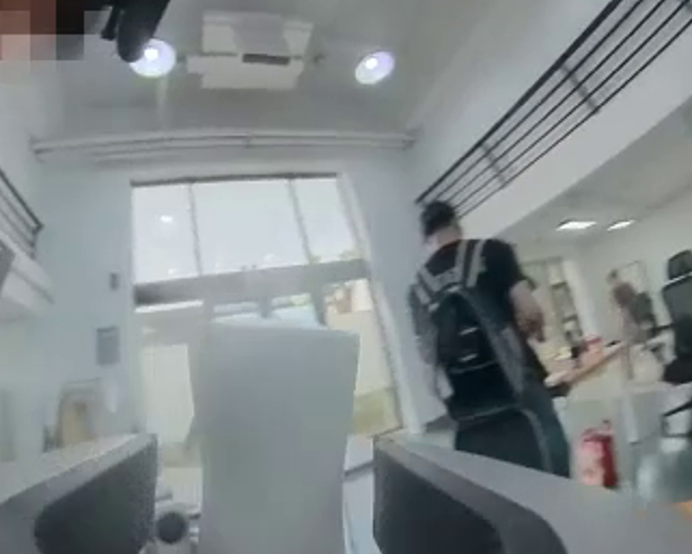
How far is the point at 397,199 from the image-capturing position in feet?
26.49

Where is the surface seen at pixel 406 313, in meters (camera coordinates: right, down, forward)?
(1.301, 0.779, 7.075)

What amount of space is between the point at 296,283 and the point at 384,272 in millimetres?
1961

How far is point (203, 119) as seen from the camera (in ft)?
19.51

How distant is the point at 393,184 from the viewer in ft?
26.85

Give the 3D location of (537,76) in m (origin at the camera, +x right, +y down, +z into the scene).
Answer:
(3.459, -3.357, 4.941)

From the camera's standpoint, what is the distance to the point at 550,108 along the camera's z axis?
4942 mm

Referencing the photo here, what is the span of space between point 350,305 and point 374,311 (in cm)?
58.5

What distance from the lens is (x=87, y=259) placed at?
448.2cm

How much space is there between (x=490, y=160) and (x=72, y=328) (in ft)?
26.95

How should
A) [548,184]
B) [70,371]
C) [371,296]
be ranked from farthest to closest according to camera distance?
[371,296] > [548,184] > [70,371]

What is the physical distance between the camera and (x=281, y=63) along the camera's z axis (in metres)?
4.75

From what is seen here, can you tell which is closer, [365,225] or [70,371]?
[70,371]

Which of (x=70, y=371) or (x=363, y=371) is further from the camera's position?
(x=363, y=371)

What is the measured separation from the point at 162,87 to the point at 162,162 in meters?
1.62

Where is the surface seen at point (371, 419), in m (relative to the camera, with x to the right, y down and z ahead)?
(0.590, 2.836, 6.329)

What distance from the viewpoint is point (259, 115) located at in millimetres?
6583

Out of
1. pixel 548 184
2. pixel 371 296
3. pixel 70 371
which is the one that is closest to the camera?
pixel 70 371

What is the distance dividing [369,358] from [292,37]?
6406 mm

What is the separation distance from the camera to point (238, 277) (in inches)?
237.75

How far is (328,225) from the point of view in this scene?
7417 mm

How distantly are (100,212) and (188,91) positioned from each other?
3.14m

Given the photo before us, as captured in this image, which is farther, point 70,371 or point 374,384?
point 374,384
